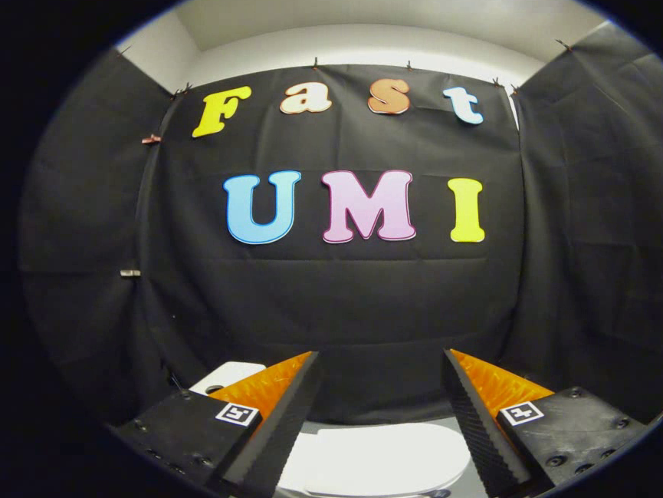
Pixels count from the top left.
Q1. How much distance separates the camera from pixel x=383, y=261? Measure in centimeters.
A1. About 92.0 cm from the camera.

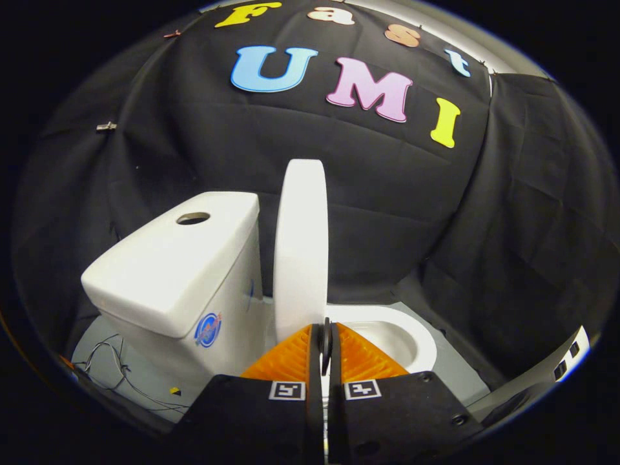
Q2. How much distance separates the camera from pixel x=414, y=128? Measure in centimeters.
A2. About 74.8 cm from the camera.

